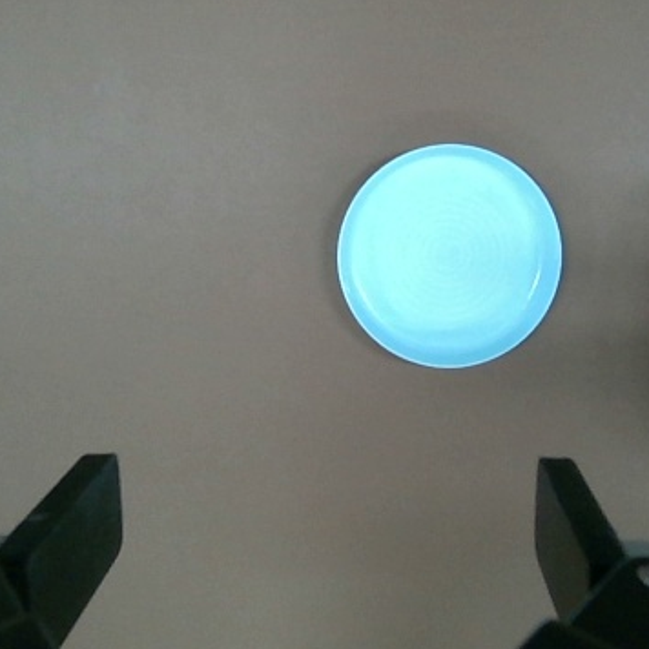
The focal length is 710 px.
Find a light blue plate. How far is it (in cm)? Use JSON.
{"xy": [449, 241], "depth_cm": 60.0}
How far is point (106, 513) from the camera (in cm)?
14.4
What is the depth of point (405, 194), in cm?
59.7
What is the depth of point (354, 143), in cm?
60.0
